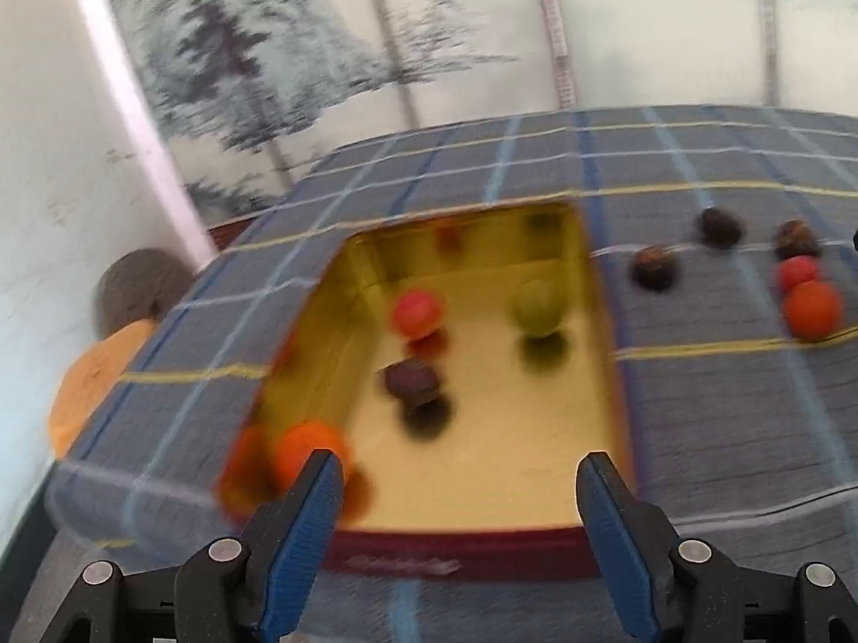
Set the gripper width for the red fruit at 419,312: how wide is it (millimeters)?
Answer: about 33 mm
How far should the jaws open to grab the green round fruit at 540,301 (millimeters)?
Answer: about 32 mm
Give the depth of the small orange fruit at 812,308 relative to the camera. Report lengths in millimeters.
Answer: about 209 mm
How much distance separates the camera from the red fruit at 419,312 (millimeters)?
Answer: about 287 mm
